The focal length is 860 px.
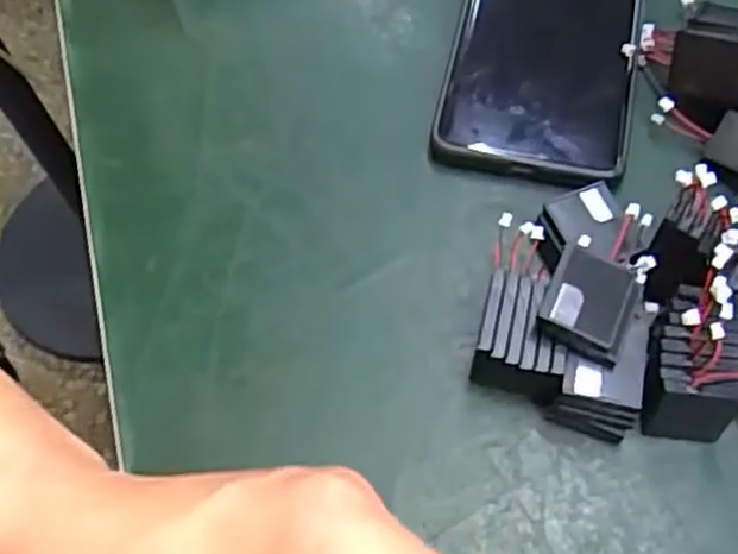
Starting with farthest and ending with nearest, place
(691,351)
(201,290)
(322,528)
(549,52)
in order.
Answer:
1. (549,52)
2. (201,290)
3. (691,351)
4. (322,528)

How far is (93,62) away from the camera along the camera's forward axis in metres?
0.371

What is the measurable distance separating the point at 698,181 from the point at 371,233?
0.396ft

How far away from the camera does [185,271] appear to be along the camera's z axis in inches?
12.64

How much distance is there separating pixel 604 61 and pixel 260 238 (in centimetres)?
15.7

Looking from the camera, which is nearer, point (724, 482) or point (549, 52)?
point (724, 482)

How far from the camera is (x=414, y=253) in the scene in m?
0.321

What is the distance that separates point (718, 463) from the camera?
0.280m

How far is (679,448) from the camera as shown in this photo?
282 mm

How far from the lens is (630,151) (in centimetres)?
33.0

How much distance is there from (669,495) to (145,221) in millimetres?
210

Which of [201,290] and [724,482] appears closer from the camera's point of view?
[724,482]

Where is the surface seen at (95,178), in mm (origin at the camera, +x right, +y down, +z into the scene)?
(-106, -39, 339)

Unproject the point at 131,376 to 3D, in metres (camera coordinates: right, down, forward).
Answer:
(-0.081, 0.033, 0.302)

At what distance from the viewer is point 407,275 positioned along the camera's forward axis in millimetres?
316

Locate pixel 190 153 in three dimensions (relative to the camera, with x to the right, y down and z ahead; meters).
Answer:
(-0.070, -0.049, 0.343)

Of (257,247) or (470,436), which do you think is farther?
(257,247)

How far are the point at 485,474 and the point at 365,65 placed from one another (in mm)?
178

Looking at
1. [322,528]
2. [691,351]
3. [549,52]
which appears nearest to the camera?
[322,528]

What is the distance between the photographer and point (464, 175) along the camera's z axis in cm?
33.2

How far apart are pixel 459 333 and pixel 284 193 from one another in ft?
0.292

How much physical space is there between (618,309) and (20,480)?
17.6 cm

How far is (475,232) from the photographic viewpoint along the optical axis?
0.320 m
